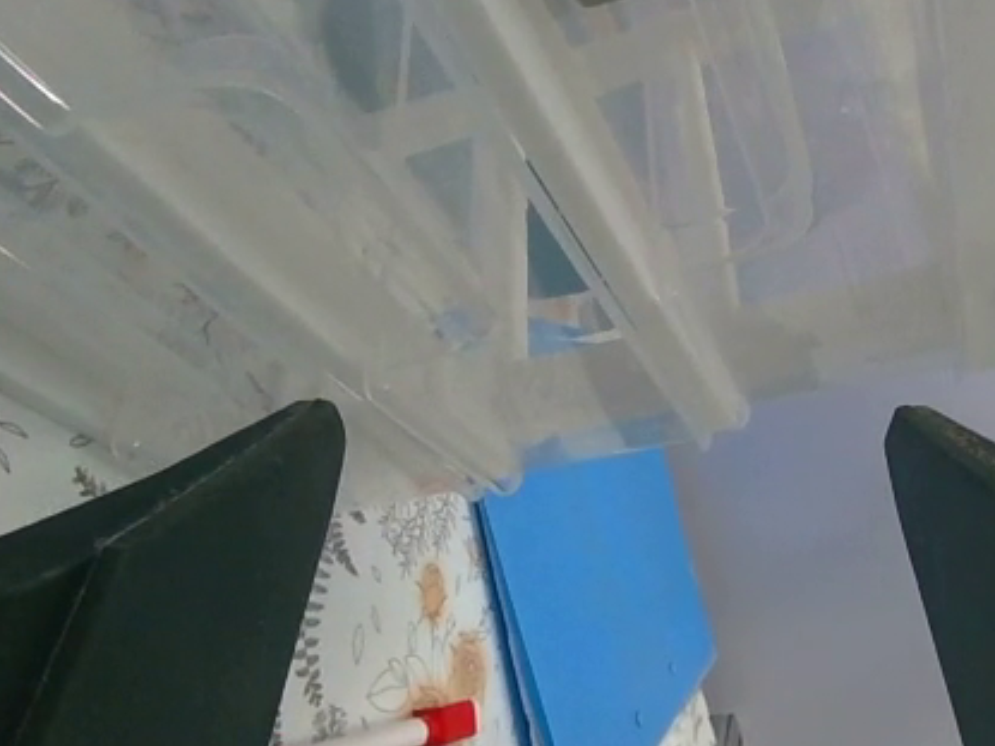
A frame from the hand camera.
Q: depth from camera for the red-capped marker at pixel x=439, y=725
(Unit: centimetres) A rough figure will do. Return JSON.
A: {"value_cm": 32}
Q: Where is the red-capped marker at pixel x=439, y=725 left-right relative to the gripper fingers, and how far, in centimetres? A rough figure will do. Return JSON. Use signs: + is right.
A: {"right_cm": -6}
